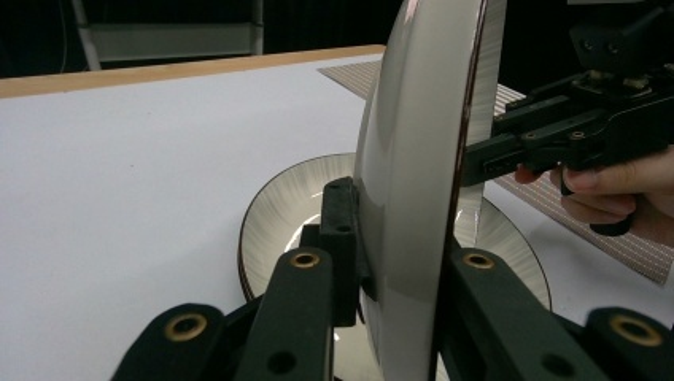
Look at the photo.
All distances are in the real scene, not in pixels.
The point at (390,340) lies at a distance from the point at (509,156) of about seventeen centimetres.
From where the picture was taken, the point at (390,340) is about seven centimetres away.
Of the point at (282,267) and the point at (509,156), the one farther from the camera is the point at (509,156).
The segment joining the point at (156,73) and the point at (129,57) has a length of one hundred thirty-three centimetres.
